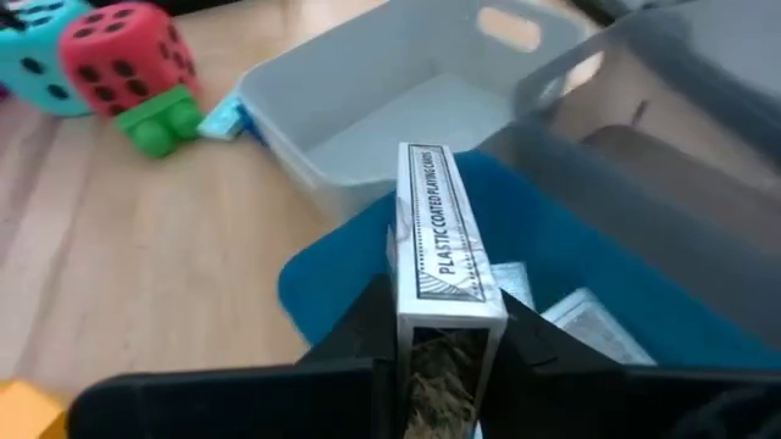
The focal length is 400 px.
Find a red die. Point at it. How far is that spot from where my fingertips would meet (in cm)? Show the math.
Where the fingertips would meet: pixel (432, 289), depth ~ 10.9 cm
Red die: pixel (126, 59), depth ~ 32.0 cm
Forward = object depth - fingertip depth = 32.0 - 10.9 = 21.1 cm
Right of the fingertips ~ -23.0 cm
Down from the fingertips ~ -15.2 cm
Total distance = sqrt(forward**2 + right**2 + down**2) = sqrt(21.1**2 + (-23.0)**2 + (-15.2)**2) = 34.7 cm
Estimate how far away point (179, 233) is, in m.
0.29
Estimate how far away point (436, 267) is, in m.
0.08
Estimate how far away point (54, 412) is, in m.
0.18
